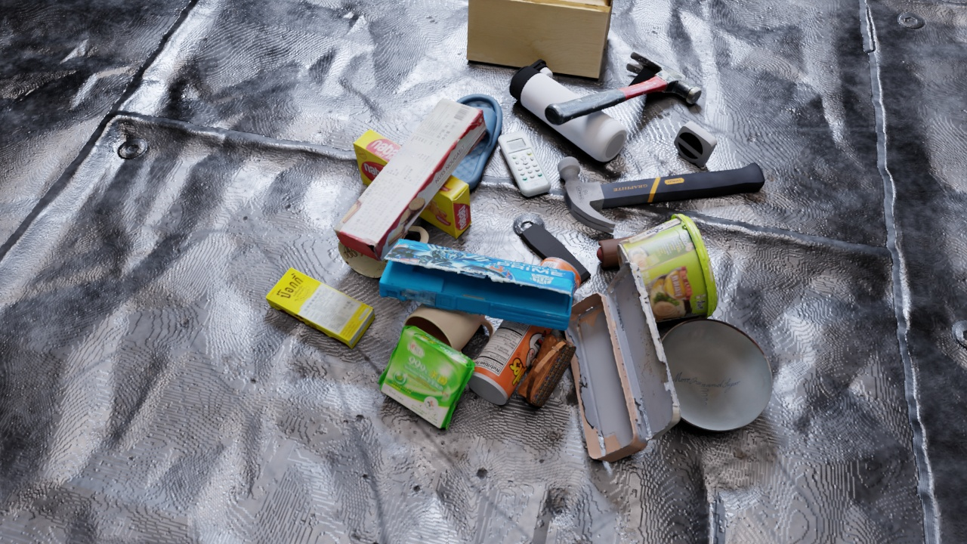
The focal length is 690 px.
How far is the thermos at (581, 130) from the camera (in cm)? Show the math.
Edge pixels: (517, 71), (619, 152)
Real size parallel to the image plane ≈ 21.9 cm
Apparent size = sqrt((619 - 517)^2 + (152 - 71)^2) = 130 px
Depth = focal length * real size / apparent size = 690 * 21.9 / 130 = 116.2 cm
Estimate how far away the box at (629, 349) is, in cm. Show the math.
Edge pixels: (594, 293), (638, 451)
Real size parallel to the image plane ≈ 20.3 cm
Apparent size = sqrt((638 - 594)^2 + (451 - 293)^2) = 164 px
Depth = focal length * real size / apparent size = 690 * 20.3 / 164 = 85.4 cm
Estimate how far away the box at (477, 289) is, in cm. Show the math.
Edge pixels: (385, 267), (573, 303)
Real size parallel to the image plane ≈ 24.5 cm
Apparent size = sqrt((573 - 385)^2 + (303 - 267)^2) = 191 px
Depth = focal length * real size / apparent size = 690 * 24.5 / 191 = 88.5 cm
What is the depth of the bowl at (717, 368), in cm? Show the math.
Edge pixels: (714, 319), (714, 432)
Real size parallel to the image plane ≈ 14.4 cm
Apparent size = 432 - 319 = 113 px
Depth = focal length * real size / apparent size = 690 * 14.4 / 113 = 87.9 cm
